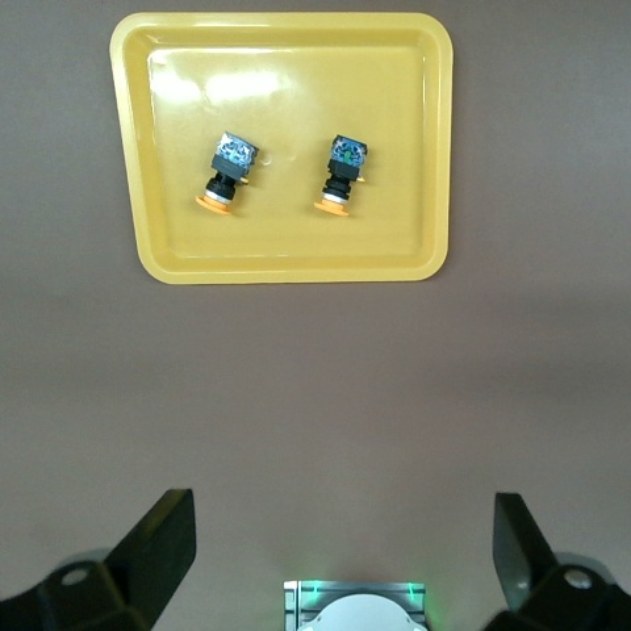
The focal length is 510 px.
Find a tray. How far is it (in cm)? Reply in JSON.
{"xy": [158, 251], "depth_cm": 55.2}
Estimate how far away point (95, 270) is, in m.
0.576
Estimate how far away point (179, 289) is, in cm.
58.5
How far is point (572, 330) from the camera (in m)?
0.611
